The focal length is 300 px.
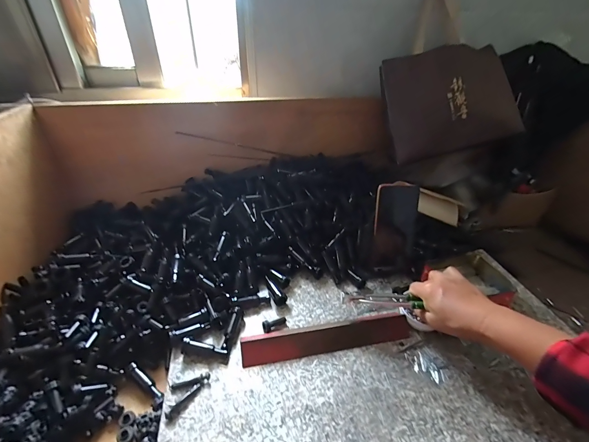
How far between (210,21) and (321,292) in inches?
29.16

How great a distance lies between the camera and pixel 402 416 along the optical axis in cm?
37.7

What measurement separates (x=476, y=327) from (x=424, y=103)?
1.534ft

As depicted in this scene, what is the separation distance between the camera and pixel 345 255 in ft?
2.00

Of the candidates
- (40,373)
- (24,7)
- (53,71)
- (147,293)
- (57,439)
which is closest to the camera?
(57,439)

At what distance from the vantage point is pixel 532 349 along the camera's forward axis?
33.7 centimetres

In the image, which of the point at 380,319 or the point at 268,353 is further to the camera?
the point at 380,319

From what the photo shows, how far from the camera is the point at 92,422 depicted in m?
0.38

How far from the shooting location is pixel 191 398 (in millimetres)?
388

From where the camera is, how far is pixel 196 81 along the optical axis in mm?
777

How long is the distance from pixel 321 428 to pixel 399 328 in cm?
19.6

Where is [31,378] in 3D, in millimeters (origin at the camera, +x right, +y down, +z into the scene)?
(-339, 203, 380)

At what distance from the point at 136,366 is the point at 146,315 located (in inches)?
2.77

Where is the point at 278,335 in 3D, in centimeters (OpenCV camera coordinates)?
(-2.5, 17.4, 44.6)

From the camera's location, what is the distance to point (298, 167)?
672 millimetres

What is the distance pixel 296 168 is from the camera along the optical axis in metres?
0.67

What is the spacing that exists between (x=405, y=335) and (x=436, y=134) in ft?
1.40

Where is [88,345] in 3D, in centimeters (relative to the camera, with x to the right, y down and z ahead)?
(-29.0, 17.5, 41.5)

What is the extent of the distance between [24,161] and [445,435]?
79.0 centimetres

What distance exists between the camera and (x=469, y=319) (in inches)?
14.96

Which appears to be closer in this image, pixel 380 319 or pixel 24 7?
pixel 380 319

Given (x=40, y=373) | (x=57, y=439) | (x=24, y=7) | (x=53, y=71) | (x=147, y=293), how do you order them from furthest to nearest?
1. (x=53, y=71)
2. (x=24, y=7)
3. (x=147, y=293)
4. (x=40, y=373)
5. (x=57, y=439)

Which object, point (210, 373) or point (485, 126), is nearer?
point (210, 373)
